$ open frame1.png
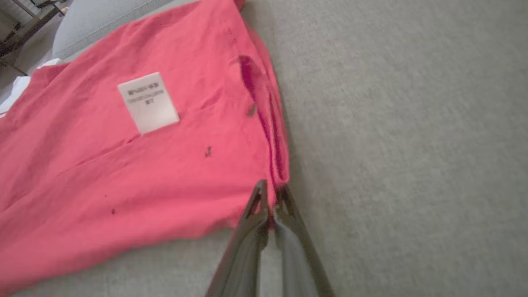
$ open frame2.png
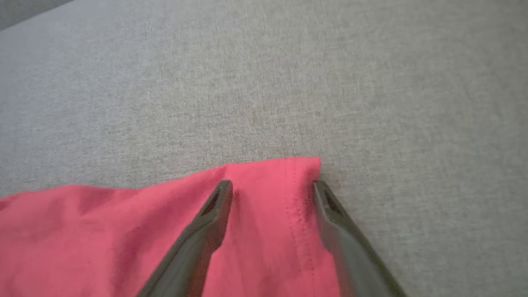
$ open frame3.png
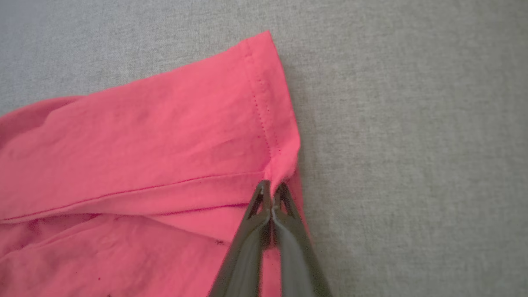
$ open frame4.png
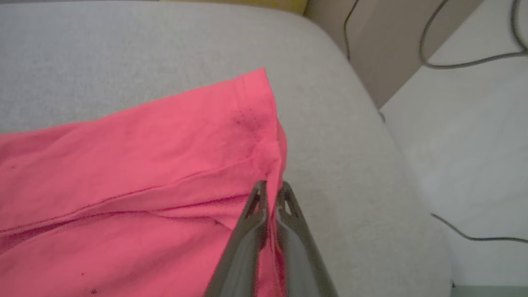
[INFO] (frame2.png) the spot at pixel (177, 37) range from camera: 0.170m.
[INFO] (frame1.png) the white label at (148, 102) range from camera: 0.141m.
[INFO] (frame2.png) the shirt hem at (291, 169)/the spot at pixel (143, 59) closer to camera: The shirt hem at (291, 169).
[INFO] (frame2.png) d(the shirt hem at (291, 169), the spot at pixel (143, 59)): 0.139m.
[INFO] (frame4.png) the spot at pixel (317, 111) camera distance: 0.283m.
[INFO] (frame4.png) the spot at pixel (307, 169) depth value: 0.232m.
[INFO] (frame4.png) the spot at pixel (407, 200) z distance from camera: 0.242m.
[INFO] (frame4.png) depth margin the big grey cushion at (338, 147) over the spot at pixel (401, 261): 0.055m.
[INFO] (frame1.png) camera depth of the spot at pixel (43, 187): 0.158m.
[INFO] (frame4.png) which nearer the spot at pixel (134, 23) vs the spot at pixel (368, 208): The spot at pixel (368, 208).
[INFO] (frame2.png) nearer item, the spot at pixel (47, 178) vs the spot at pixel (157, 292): The spot at pixel (157, 292).
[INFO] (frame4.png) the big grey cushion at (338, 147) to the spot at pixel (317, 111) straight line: 0.057m.
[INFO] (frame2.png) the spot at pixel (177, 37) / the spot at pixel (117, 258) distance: 0.158m.
